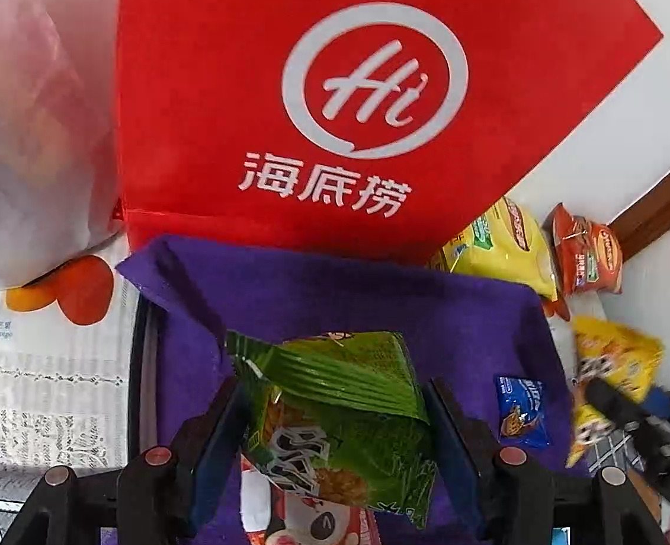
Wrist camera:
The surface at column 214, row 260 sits 8.3 in from the camera.
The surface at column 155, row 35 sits 4.1 in from the camera.
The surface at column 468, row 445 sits 3.1 in from the camera.
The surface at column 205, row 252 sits 8.1 in from the camera.
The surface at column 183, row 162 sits 6.5 in from the camera.
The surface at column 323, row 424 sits 3.6 in from the camera.
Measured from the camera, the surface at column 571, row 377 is 12.8 in away.
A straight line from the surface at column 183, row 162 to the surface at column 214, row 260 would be 2.6 in long.
